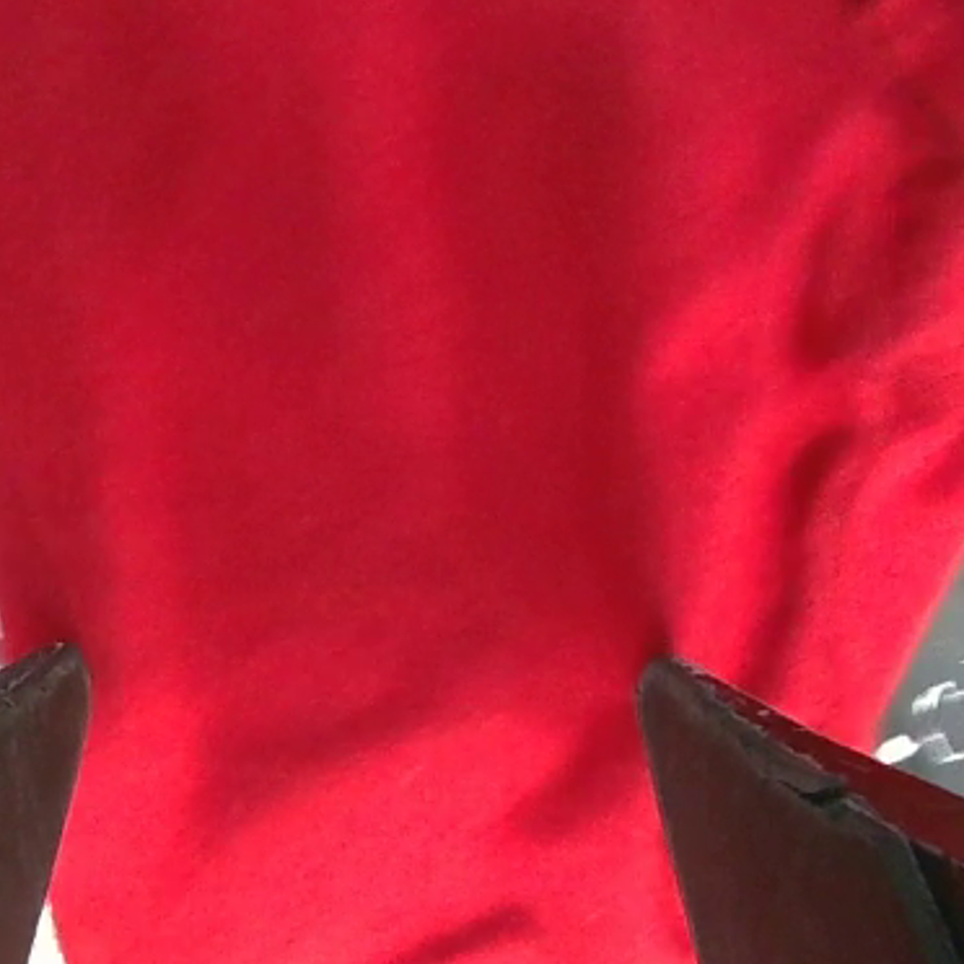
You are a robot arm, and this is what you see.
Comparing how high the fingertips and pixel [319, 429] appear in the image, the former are lower.
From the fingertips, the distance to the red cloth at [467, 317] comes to 5 centimetres.
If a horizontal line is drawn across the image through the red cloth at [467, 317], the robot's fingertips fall below it.
